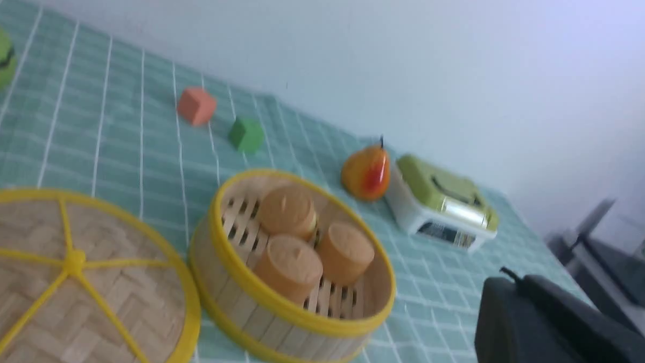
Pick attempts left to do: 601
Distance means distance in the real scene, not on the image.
### Measure how far the spot at pixel column 484, row 202 and the spot at pixel column 261, row 204 are from each other.
Approximately 44.6 centimeters.

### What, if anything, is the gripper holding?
Nothing that can be seen

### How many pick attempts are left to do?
601 pick attempts

### Distance from the spot at pixel column 635, row 336 to the basket at column 279, row 323?
Approximately 36.5 centimeters.

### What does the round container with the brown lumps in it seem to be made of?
Woven bamboo

### What's the camera's distance to the basket at column 279, row 323?
Approximately 42.4 centimeters.

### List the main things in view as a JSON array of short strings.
["round steamer basket", "three brown bun-like items", "round woven lid", "red and orange pear-like fruit", "green and white box", "reddish block", "green block", "checked table surface", "dark gripper"]

